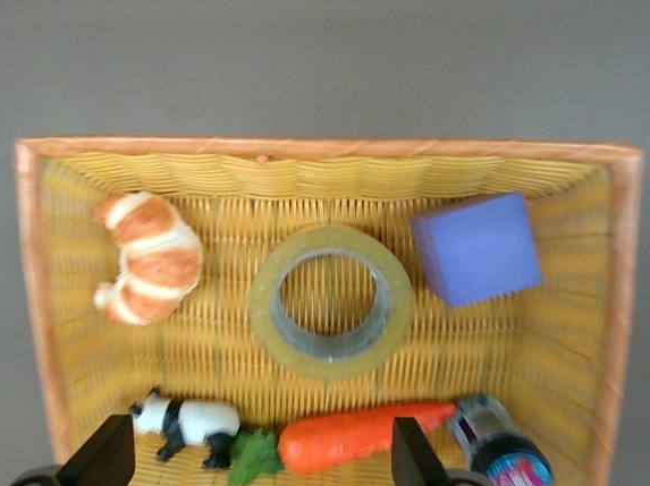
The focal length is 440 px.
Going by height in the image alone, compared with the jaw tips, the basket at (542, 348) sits higher.
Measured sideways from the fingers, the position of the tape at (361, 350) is 6.1 cm right.
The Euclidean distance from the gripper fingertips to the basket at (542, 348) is 26.4 cm.
